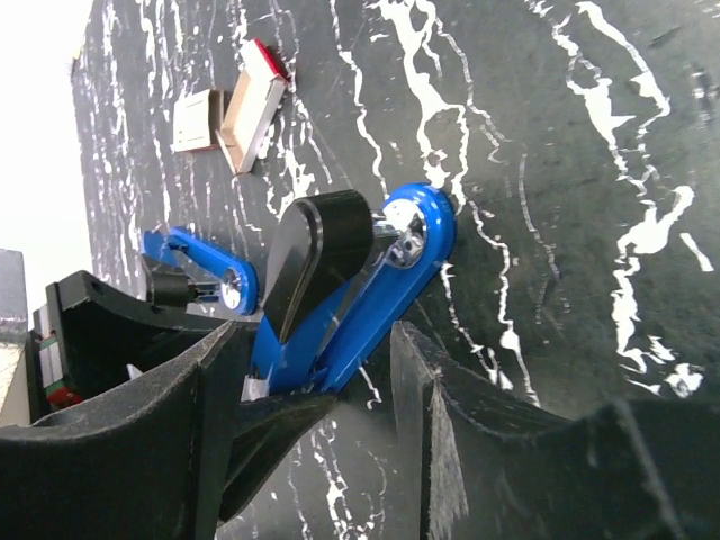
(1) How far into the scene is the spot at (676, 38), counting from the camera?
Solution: 13.0 cm.
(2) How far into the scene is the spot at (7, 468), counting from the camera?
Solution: 4.4 cm.
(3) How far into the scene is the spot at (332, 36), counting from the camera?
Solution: 24.2 cm.
